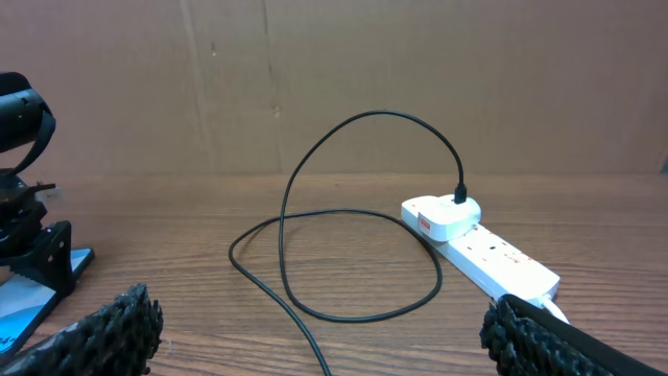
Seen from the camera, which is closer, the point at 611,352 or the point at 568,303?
the point at 611,352

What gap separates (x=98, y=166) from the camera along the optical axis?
0.704 metres

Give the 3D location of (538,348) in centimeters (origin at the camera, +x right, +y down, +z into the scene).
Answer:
(4.7, 3.7, 7.6)

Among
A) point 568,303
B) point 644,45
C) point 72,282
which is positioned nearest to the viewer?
point 568,303

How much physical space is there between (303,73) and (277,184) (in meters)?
0.196

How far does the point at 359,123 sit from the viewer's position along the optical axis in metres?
0.596

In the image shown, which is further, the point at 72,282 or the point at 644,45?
the point at 644,45

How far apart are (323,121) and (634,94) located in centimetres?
49.2

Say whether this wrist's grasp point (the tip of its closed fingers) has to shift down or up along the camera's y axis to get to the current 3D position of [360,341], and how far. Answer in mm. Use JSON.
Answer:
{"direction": "down", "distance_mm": 102}

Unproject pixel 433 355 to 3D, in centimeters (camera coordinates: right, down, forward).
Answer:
(8.6, 14.1, 28.1)

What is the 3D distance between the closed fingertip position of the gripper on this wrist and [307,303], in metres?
0.263

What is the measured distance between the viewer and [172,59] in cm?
58.9

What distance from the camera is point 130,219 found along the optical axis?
0.522 meters

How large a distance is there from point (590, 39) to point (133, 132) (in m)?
0.796

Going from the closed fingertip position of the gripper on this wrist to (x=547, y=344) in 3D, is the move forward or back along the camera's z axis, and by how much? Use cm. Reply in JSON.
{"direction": "back", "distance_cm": 2.2}

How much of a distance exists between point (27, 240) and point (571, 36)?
0.726m

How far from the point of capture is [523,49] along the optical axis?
1.682 ft

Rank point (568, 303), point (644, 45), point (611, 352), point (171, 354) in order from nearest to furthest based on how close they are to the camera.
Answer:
point (611, 352) → point (171, 354) → point (568, 303) → point (644, 45)

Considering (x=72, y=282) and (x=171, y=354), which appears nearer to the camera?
(x=171, y=354)

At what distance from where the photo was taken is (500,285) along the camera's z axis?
318 mm

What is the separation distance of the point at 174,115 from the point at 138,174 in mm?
161

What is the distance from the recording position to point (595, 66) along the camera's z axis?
1.673 ft

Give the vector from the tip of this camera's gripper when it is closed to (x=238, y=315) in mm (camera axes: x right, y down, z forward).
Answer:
(-91, 93, 238)

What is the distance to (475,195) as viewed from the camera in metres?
0.526

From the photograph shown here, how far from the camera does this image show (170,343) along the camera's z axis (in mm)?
308

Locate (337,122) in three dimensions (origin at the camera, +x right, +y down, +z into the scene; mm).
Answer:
(12, -113, 601)

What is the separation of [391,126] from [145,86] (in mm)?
454
